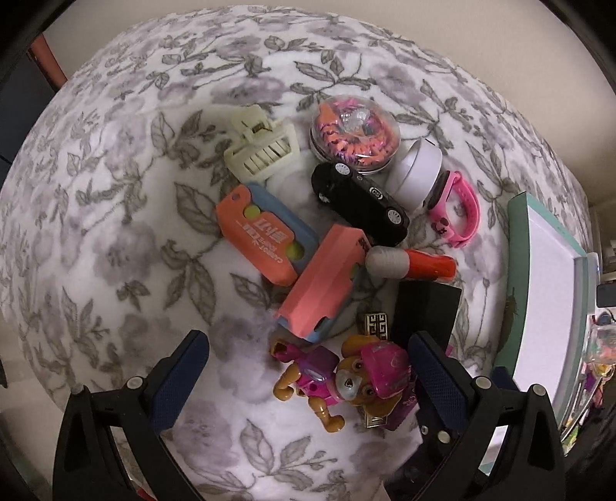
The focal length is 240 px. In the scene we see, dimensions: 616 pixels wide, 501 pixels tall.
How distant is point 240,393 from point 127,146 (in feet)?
0.806

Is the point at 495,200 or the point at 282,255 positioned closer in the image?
the point at 282,255

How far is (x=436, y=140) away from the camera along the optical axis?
0.616 feet

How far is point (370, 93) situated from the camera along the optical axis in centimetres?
19.1

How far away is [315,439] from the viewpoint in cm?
14.0

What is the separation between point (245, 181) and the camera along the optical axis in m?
0.153

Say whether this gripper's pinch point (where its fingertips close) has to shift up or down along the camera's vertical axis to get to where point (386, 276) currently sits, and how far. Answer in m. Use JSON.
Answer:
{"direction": "up", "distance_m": 0.028}

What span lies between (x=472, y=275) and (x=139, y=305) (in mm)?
273

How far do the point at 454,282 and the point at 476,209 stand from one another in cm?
6.9

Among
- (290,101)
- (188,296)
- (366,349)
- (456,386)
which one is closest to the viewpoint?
(456,386)

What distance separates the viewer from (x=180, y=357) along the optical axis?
8.1 centimetres

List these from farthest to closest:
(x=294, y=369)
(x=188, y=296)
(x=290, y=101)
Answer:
(x=290, y=101) → (x=188, y=296) → (x=294, y=369)

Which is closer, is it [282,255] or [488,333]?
[282,255]

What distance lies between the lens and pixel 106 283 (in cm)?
14.4

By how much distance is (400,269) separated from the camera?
13.3 centimetres

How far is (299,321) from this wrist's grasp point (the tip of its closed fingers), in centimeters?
1.2

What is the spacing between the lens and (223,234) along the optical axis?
0.145 m

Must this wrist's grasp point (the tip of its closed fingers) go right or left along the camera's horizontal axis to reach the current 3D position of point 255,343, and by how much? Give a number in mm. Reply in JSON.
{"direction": "left", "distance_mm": 34}

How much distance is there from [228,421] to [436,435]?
136 mm

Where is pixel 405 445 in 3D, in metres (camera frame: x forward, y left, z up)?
(0.143, -0.083, -0.151)

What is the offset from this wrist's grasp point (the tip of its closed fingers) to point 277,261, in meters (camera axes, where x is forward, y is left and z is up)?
(0.008, 0.017, 0.037)

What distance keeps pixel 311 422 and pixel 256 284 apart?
0.107 metres

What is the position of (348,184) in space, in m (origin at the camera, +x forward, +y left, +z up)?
(0.141, -0.026, 0.050)

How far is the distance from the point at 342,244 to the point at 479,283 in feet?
0.462

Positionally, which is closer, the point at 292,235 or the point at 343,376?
the point at 343,376

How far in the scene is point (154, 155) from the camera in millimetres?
164

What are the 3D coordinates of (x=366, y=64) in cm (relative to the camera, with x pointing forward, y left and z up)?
(19.9, -7.1, 23.8)
